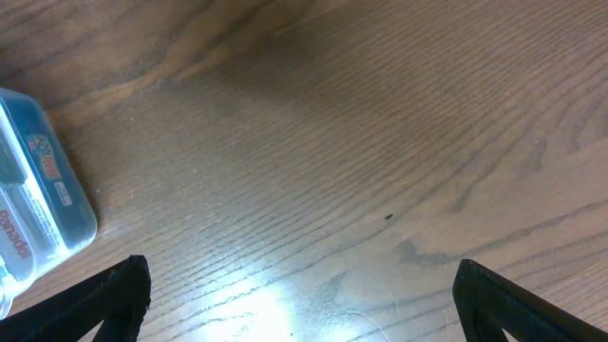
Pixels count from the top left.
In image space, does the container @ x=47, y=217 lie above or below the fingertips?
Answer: above
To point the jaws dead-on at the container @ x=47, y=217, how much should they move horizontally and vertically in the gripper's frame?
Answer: 6.0 inches to the left, 1.2 inches down
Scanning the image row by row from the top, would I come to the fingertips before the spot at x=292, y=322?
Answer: yes
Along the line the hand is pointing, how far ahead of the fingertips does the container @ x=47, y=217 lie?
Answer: about 3.2 inches
